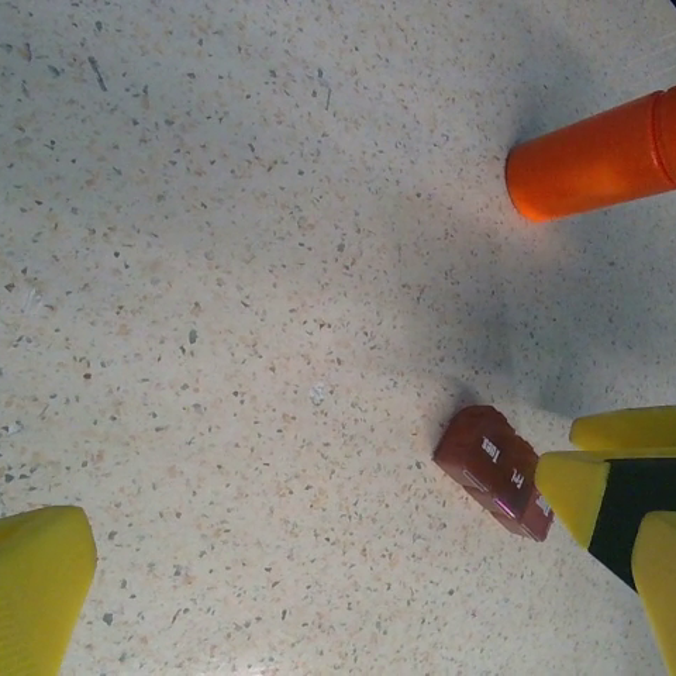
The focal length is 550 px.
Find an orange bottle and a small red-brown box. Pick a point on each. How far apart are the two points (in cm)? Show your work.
Orange bottle: pixel (661, 141), depth ≈ 26.9 cm
Small red-brown box: pixel (483, 454), depth ≈ 28.5 cm
Offset in the image plane ≈ 17.9 cm
Depth offset = 28.5 − 26.9 = 1.6 cm
Total distance = √(offset in the image plane² + depth offset²) = √(17.9² + 1.6²) = 18.0 cm
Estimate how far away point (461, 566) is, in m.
0.30
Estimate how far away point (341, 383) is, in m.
0.26
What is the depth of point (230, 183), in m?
0.23
